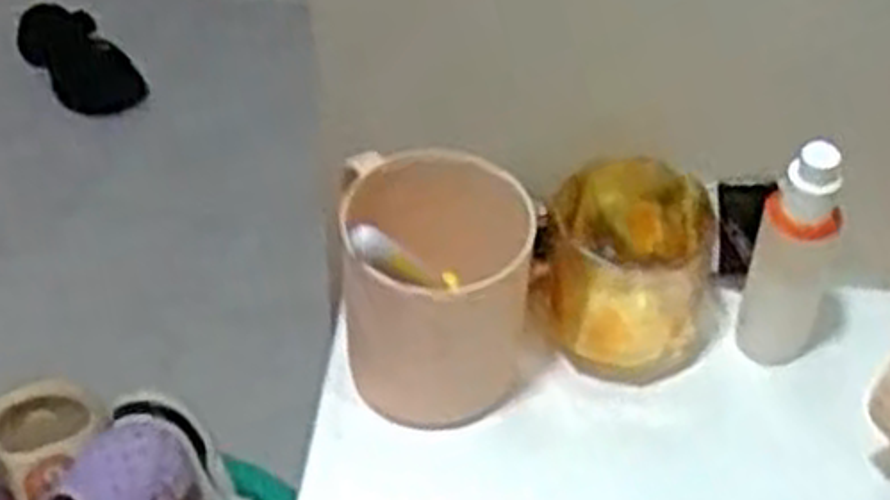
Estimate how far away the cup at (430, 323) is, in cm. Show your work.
Edges: (435, 149), (435, 429)
Real span ≈ 13.4 cm
Span in the image = 429 - 149 = 280 px
Focal length ≈ 1390 px
Distance from the camera = focal length * real span / span in the image = 1390 * 13.4 / 280 = 66.5 cm
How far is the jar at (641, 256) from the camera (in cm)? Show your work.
Edges: (629, 156), (629, 384)
Real span ≈ 11.4 cm
Span in the image = 384 - 156 = 228 px
Distance from the camera = focal length * real span / span in the image = 1390 * 11.4 / 228 = 69.5 cm
